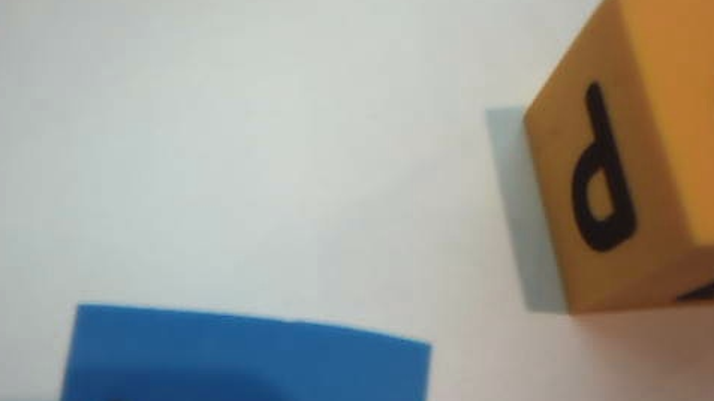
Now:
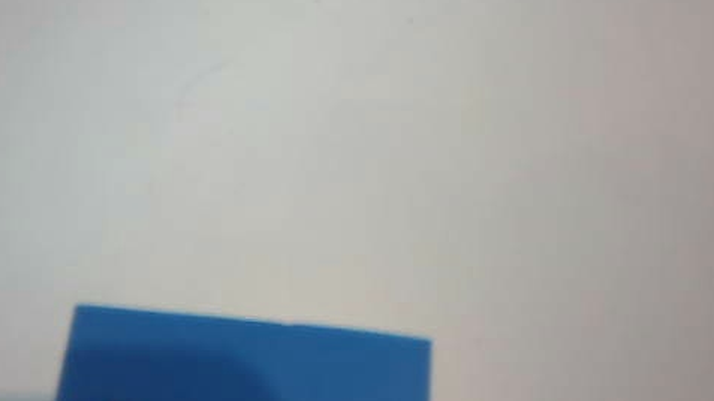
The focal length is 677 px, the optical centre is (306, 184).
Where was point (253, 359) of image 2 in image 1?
moved
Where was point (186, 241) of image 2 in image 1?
out of view
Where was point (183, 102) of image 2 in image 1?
out of view
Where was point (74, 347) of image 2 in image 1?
on the gripper
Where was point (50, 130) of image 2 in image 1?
out of view
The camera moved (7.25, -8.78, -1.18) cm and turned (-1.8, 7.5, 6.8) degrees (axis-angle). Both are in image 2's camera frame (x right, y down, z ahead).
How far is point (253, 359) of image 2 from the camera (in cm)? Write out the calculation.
Same point in image 1: it moved, so can't triangulate
Depth by eye ≈ 9.2 cm
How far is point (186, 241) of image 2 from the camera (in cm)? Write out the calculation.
Same point in image 1: out of view, so can't triangulate
Depth by eye ≈ 20.3 cm
